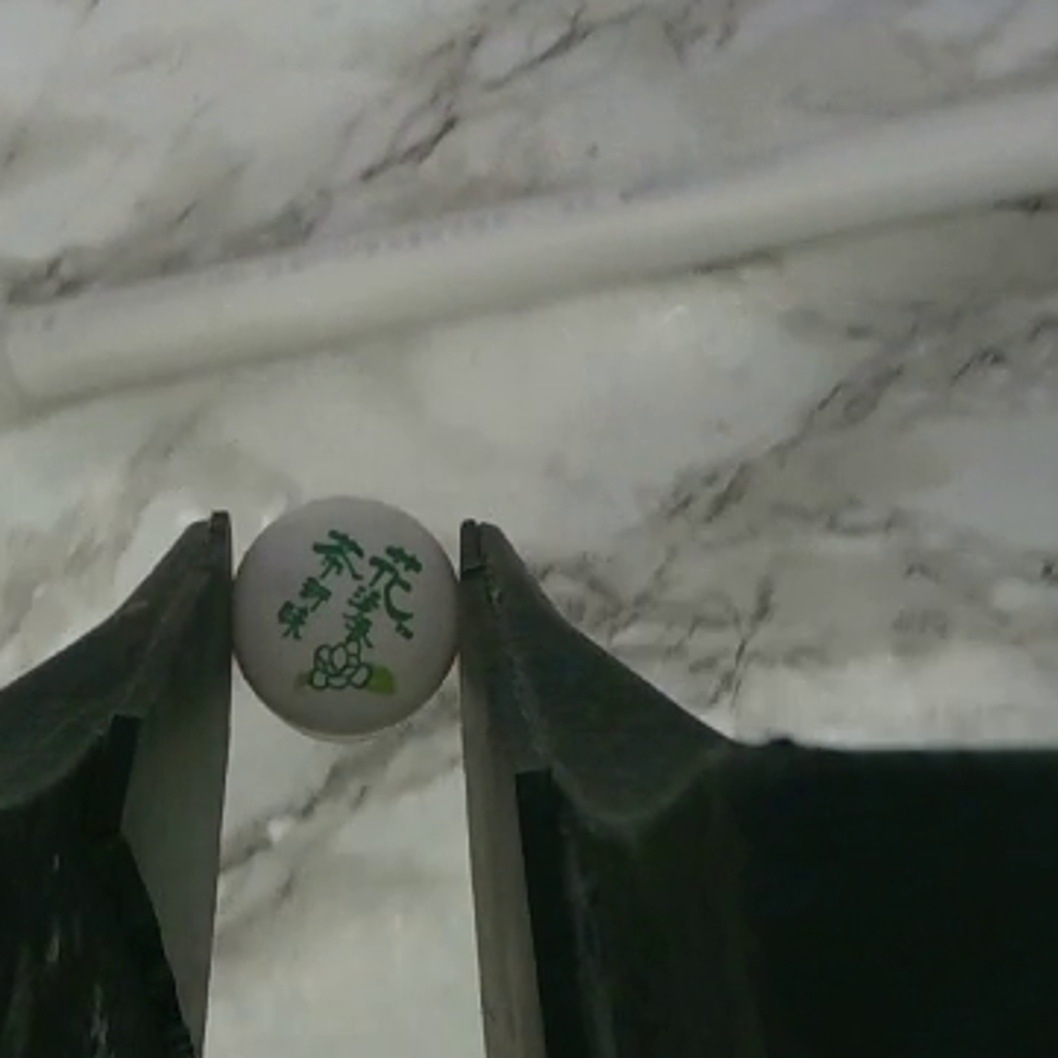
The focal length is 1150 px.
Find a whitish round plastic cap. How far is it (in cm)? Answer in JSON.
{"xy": [347, 581], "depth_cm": 13.1}
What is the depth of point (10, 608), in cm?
32.7
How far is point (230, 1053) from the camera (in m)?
0.318
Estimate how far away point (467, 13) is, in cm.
31.3
